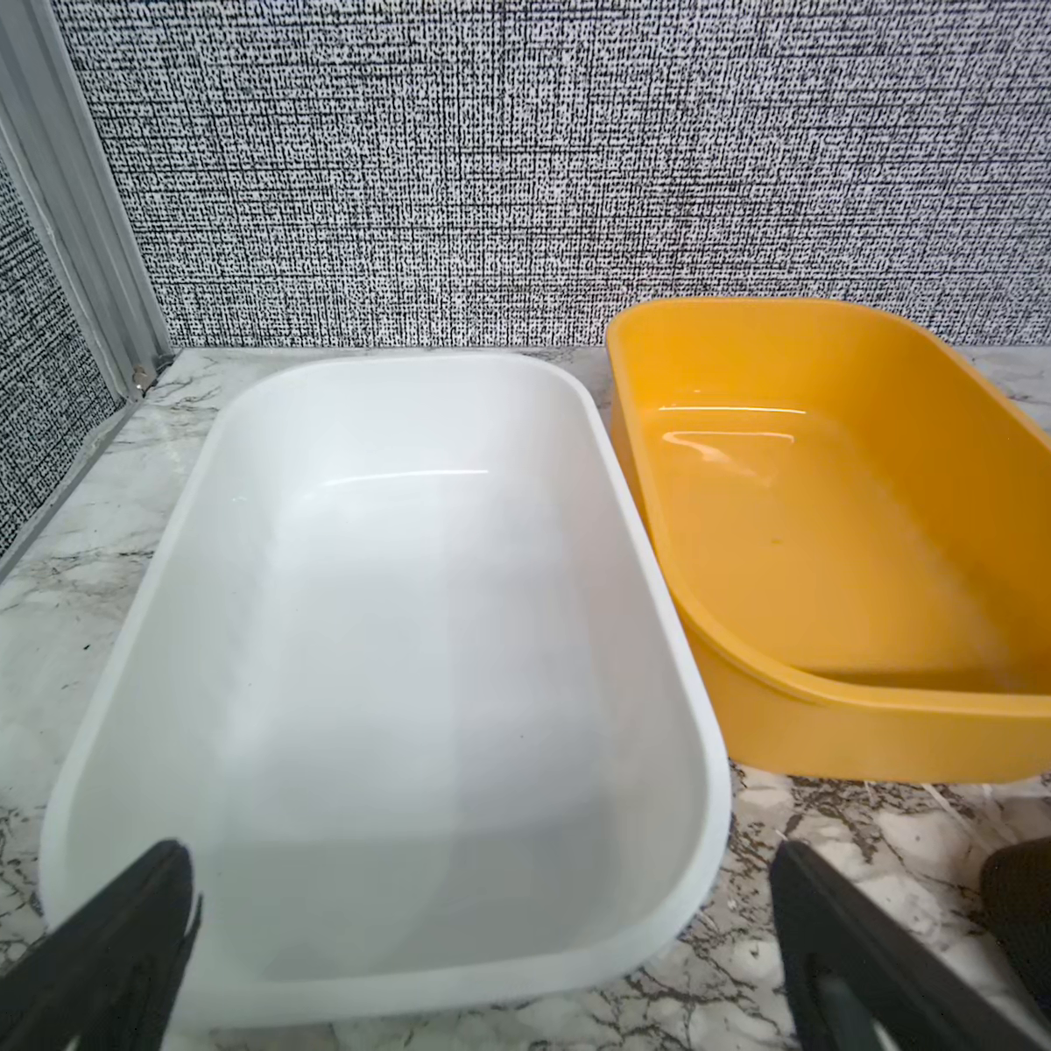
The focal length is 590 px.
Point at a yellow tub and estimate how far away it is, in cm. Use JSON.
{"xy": [935, 607], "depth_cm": 24.6}
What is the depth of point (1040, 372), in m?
0.386
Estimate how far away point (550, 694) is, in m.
0.224
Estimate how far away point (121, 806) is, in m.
0.164
